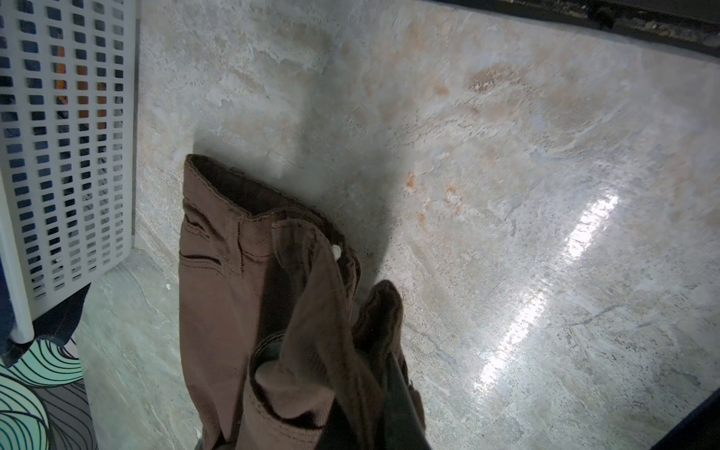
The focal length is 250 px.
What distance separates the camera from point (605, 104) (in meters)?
0.13

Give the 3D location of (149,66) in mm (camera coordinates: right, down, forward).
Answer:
(-202, -133, 231)

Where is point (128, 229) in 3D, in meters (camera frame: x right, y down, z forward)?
(-0.279, 0.008, 0.292)

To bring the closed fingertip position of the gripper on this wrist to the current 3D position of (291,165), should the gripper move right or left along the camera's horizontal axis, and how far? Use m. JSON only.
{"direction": "left", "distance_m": 0.062}

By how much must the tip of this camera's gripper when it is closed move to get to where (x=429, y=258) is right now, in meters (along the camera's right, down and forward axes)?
(0.045, -0.025, 0.092)

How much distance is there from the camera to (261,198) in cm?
21.5

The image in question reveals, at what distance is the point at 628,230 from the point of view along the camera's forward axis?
0.14m

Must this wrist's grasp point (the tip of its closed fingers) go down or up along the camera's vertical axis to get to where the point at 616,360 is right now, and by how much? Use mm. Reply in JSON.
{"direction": "down", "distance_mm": 33}

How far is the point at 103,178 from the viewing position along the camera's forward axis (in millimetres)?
243

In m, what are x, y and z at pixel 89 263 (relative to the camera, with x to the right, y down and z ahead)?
(-0.291, 0.041, 0.263)

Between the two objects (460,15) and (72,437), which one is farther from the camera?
(72,437)

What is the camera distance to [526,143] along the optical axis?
0.15 meters

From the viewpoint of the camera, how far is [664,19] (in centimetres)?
12.6

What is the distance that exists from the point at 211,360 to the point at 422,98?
341mm

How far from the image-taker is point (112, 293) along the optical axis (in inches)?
14.52

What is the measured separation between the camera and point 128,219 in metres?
0.29

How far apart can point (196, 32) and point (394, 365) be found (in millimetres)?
267

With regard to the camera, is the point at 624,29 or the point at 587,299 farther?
the point at 587,299

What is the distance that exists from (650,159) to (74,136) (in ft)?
1.29

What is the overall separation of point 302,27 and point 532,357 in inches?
10.59

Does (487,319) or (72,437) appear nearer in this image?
(487,319)

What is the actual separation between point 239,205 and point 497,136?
0.20m

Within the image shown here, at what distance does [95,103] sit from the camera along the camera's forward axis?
211 mm

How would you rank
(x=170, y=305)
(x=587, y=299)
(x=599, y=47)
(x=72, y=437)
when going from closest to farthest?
(x=599, y=47) → (x=587, y=299) → (x=170, y=305) → (x=72, y=437)

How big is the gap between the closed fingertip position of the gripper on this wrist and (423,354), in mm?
135

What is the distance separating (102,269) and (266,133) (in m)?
0.25

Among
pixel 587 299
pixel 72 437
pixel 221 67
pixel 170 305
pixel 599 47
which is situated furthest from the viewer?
pixel 72 437
